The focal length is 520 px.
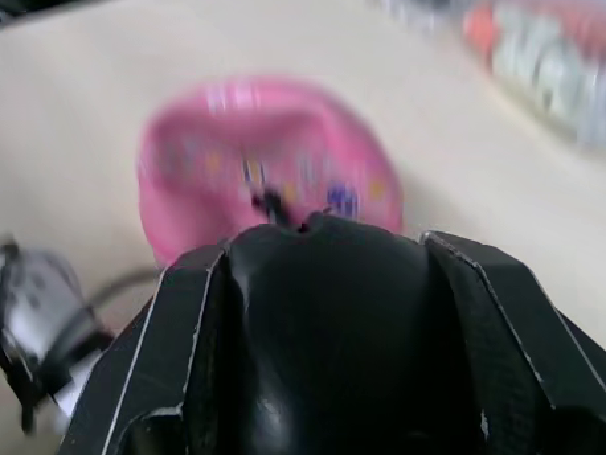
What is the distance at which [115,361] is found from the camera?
6.2cm

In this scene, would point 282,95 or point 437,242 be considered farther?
point 282,95

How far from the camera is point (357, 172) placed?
33.3 centimetres

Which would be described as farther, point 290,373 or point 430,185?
point 430,185

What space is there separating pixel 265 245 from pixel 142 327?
2.6 centimetres

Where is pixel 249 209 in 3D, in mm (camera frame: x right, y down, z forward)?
(-38, -12, 358)

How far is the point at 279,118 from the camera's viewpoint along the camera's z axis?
1.133 ft

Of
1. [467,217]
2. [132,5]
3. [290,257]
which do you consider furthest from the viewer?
[132,5]

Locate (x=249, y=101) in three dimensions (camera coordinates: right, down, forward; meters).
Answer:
(-0.037, -0.085, 0.346)

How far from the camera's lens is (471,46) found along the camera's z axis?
0.650m

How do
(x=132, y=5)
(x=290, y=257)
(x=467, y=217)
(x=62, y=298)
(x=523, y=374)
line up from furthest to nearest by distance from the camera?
(x=132, y=5) → (x=467, y=217) → (x=62, y=298) → (x=290, y=257) → (x=523, y=374)

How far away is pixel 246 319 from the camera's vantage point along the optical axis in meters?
0.075

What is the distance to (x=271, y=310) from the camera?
0.248ft

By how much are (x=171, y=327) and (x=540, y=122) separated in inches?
23.06

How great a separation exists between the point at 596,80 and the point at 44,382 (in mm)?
560

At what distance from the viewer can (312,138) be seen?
0.342m

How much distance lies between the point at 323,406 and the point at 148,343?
25 mm

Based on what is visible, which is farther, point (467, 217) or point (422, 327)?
point (467, 217)

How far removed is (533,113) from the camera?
57.1 centimetres

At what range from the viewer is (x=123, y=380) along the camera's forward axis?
60 mm

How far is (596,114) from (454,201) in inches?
6.93

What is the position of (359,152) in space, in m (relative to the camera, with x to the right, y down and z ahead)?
(0.035, -0.048, 0.334)
